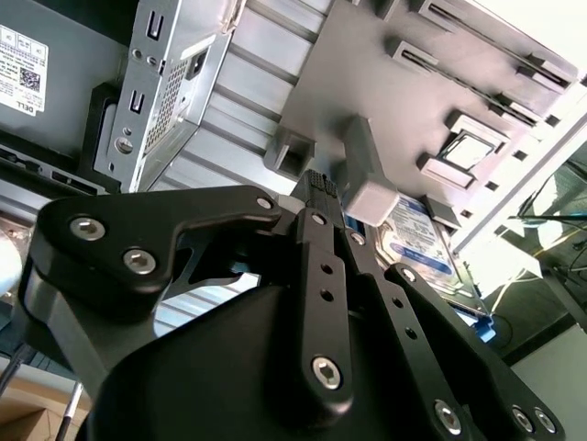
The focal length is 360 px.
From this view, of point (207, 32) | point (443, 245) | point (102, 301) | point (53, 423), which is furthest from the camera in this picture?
point (53, 423)

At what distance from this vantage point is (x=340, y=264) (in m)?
0.102

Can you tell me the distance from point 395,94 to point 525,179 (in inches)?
6.75

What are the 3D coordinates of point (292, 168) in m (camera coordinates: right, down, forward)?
(0.000, -0.048, 0.345)

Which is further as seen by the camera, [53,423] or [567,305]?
[567,305]

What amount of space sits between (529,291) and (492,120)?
59.01 inches

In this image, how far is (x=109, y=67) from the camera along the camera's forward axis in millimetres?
185

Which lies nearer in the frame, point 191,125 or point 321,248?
point 321,248

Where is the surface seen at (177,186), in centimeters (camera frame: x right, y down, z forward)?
(-12.9, -3.7, 40.8)

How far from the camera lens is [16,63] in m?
0.187

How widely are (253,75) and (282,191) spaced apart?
0.409 ft

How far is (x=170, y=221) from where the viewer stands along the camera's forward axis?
0.087m

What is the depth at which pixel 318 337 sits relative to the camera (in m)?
0.071

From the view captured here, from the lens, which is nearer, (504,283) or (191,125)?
(191,125)

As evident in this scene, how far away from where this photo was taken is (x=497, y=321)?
1.643 m

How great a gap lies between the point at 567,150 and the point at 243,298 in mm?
402

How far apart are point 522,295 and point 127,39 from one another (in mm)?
1777

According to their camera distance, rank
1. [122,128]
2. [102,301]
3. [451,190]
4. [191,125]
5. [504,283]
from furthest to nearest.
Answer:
[504,283]
[451,190]
[191,125]
[122,128]
[102,301]

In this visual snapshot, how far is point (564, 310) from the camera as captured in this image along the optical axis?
5.192 feet

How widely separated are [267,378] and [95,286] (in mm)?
37

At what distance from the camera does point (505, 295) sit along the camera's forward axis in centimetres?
154.4

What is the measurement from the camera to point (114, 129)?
0.189 m

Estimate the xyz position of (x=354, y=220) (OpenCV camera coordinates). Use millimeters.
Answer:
(52, 2, 306)
